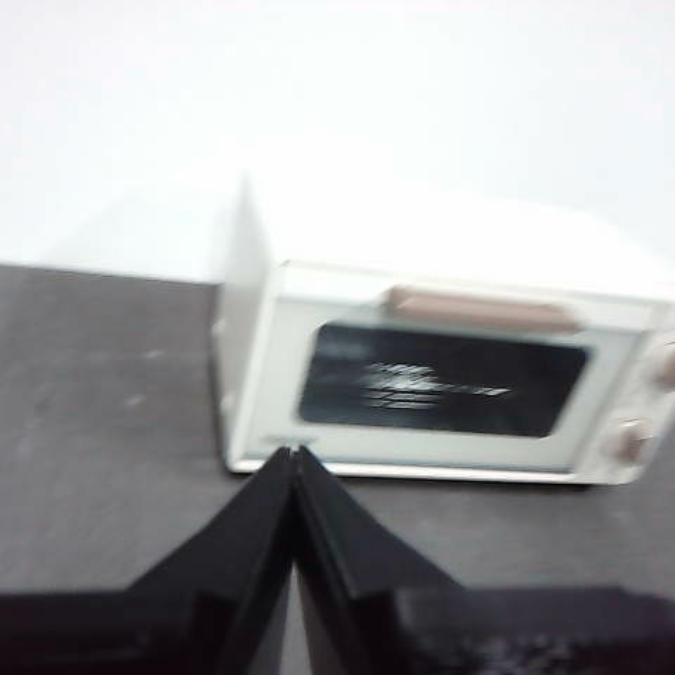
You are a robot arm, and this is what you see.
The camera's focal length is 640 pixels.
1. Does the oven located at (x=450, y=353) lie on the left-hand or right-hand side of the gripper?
right
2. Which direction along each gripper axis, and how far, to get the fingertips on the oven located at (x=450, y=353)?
4.5 inches right, then 4.1 inches down, then 13.0 inches forward
